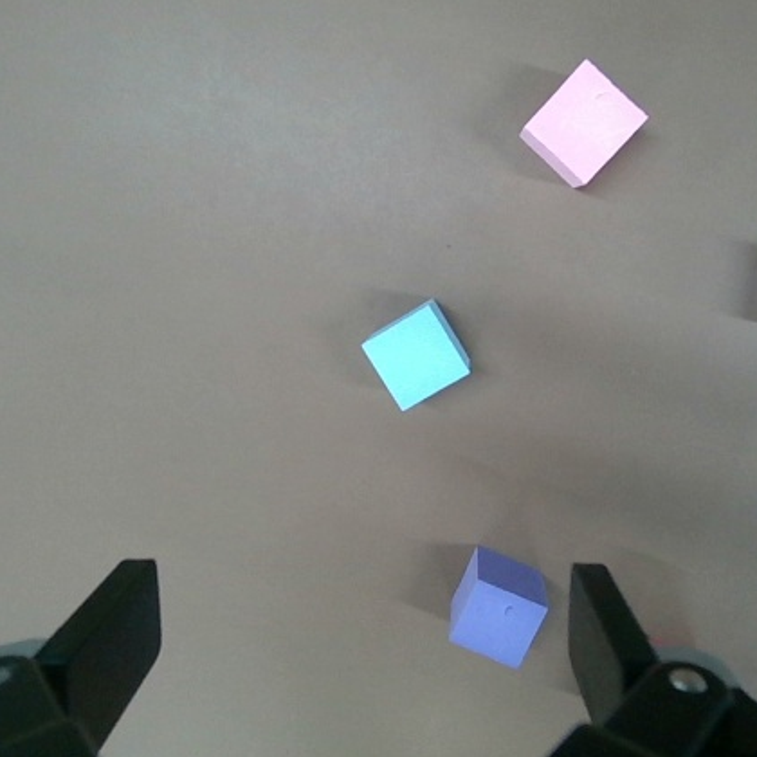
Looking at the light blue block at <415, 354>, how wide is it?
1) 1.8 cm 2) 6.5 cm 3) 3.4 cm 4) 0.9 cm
2
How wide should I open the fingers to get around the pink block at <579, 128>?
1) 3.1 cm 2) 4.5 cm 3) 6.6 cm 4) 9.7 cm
3
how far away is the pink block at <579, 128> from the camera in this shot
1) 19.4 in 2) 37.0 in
1
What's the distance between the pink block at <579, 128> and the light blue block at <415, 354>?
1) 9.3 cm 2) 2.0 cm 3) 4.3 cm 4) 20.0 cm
4
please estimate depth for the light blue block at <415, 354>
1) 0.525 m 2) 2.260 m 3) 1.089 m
1
